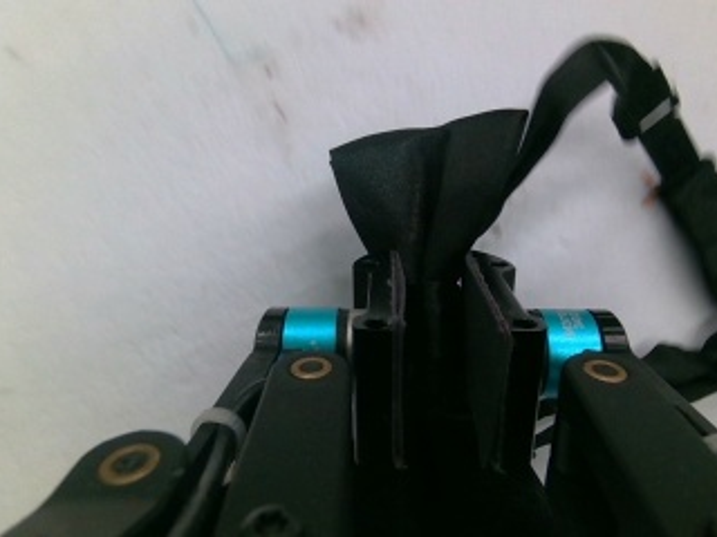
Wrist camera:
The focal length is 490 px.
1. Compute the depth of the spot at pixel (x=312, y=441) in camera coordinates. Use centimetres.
5.8cm from the camera.
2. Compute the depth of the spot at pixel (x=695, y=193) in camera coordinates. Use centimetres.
13.6cm from the camera.
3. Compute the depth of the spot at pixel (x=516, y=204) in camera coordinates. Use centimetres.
14.6cm from the camera.
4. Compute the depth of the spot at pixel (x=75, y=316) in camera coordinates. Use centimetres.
14.2cm from the camera.
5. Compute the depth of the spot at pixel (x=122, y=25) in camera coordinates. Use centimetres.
17.3cm from the camera.
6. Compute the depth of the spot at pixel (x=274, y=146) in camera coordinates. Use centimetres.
15.5cm from the camera.
